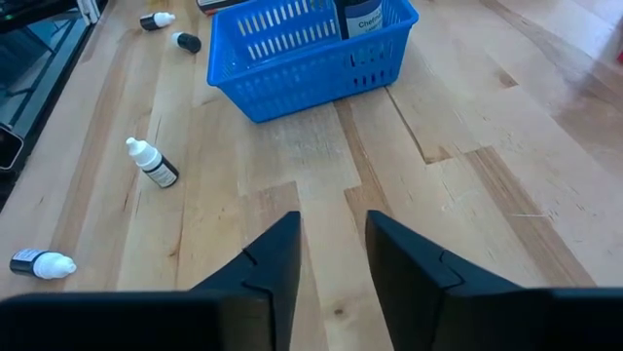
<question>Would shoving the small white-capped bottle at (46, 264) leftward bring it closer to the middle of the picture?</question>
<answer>no</answer>
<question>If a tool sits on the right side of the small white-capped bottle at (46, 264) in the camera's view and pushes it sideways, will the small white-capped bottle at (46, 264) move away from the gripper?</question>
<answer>yes</answer>
